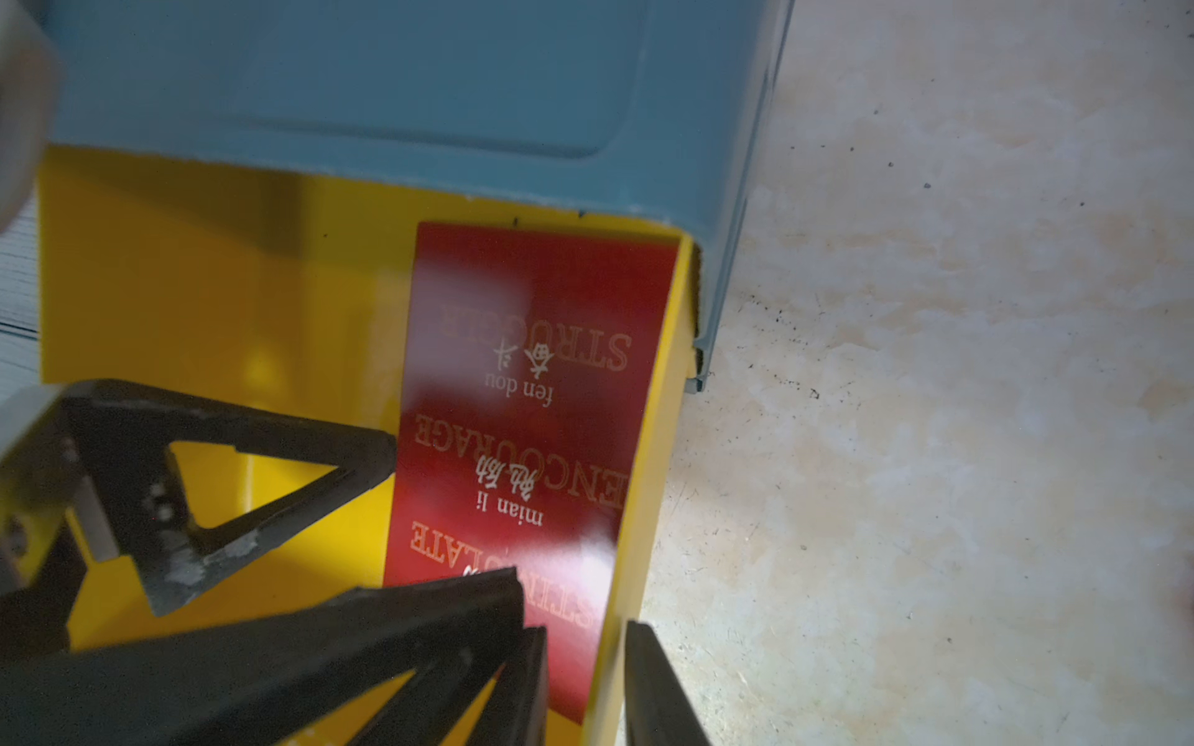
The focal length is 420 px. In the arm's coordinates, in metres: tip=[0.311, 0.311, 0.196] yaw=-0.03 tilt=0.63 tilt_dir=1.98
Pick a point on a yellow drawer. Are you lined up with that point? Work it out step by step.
Yellow drawer: at (226, 283)
Going straight down, the gripper lands at: (675, 506)
Gap right in the picture ≈ -0.153 m
Gap up in the picture ≈ 0.094 m
Picture right, in the arm's axes = (cos(yaw), sin(yaw)) = (cos(-0.03), sin(-0.03)) = (1.000, -0.030)
Picture up, in the arm's axes = (-sin(yaw), cos(yaw)) = (0.030, 1.000)
Move = gap right × picture right + gap up × picture up = -0.153 × (1.000, -0.030) + 0.094 × (0.030, 1.000) = (-0.150, 0.099) m
Target = tip + move = (0.311, 0.311) + (-0.150, 0.099) = (0.161, 0.410) m
Distance to move = √((-0.150)² + 0.099²) = 0.180 m
Lined up (within 0.02 m)? 0.180 ≥ 0.02, so no
